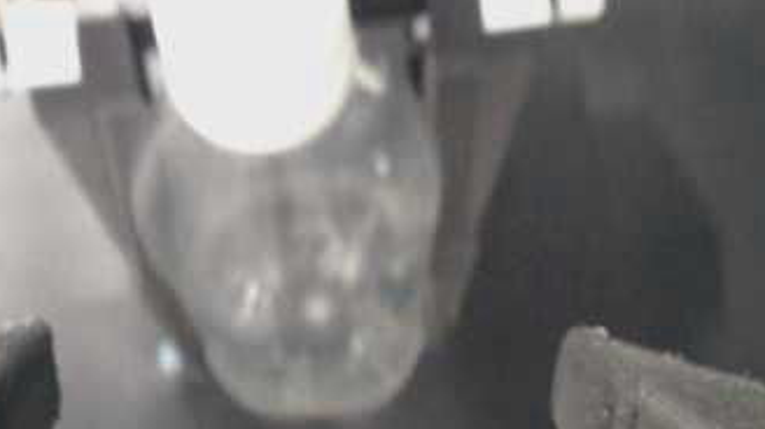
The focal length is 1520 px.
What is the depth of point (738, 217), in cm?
43.2
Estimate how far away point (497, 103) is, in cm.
35.8
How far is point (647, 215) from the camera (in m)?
0.435
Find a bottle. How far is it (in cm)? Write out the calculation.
Location: (288, 173)
Edges: (142, 147), (440, 173)
Size in pixels = sqrt((440 - 142)**2 + (173 - 147)**2) = 299 px
Physical size ~ 6.3 cm
Distance from the camera = focal length * physical size / size in pixels = 1520 * 6.3 / 299 = 32.0 cm
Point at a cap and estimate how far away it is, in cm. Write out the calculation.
Location: (250, 19)
Edges: (156, 45), (349, 7)
Size in pixels = sqrt((349 - 156)**2 + (45 - 7)**2) = 197 px
Physical size ~ 3.3 cm
Distance from the camera = focal length * physical size / size in pixels = 1520 * 3.3 / 197 = 25.5 cm
